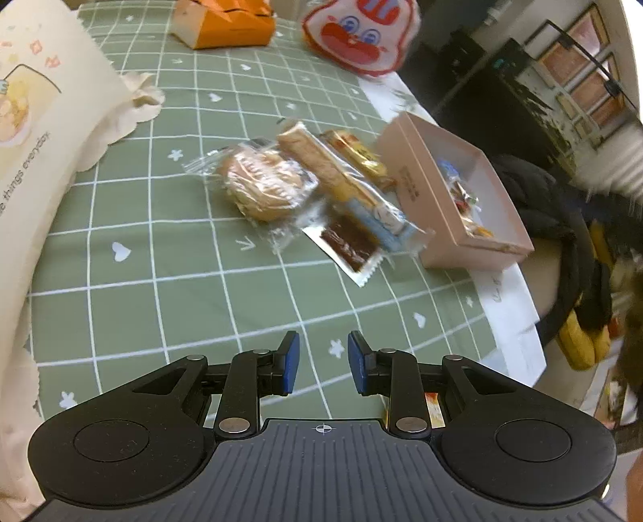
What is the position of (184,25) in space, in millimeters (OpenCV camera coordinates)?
(-205, -355, 304)

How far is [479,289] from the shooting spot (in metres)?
0.358

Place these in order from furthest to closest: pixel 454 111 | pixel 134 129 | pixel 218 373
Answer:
pixel 454 111 → pixel 134 129 → pixel 218 373

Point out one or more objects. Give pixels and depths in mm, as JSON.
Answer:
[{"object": "green checked tablecloth", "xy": [169, 257], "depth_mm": 198}]

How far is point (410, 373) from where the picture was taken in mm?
85

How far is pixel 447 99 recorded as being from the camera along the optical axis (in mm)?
2040

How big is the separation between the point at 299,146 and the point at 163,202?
12.6cm

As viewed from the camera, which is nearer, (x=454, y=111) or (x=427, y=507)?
(x=427, y=507)

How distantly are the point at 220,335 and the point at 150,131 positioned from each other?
8.11 inches

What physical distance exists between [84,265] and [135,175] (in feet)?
0.296

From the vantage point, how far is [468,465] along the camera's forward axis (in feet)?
0.145

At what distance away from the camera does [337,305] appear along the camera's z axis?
246 mm

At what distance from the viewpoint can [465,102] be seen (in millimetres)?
1911

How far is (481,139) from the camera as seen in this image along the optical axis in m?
1.866

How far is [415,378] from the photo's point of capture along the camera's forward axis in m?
0.081

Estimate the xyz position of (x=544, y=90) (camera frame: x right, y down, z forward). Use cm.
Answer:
(176.7, -138.9, 159.4)

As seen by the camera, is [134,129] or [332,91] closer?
[134,129]

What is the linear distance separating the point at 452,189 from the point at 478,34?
236.2cm
